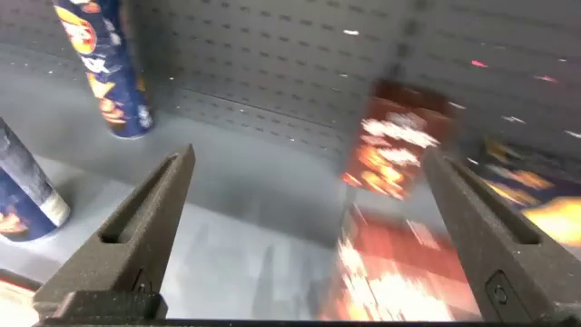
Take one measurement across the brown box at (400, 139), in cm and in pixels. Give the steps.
Actual size ≈ 15.9 cm
Opposite edges: (383, 193), (418, 88)
Size in pixels = √((418 − 383)² + (193 − 88)²) = 111 px
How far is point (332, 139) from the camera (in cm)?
49.6
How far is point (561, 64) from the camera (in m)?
0.34
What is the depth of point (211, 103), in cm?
52.4
